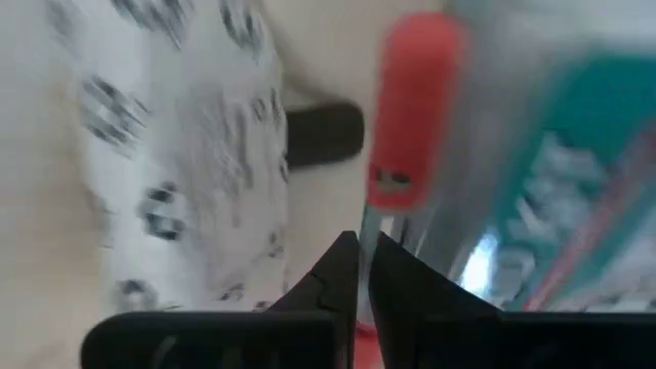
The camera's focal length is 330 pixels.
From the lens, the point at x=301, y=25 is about 0.242 metres away.
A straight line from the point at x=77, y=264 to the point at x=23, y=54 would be 0.168 metres long.
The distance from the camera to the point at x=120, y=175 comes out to 0.139 metres.
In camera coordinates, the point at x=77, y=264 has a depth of 0.260 metres.
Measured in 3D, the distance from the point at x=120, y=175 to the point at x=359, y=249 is 0.110 metres.
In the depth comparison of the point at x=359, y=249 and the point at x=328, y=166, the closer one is the point at x=359, y=249.
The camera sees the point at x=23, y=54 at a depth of 0.253 metres.
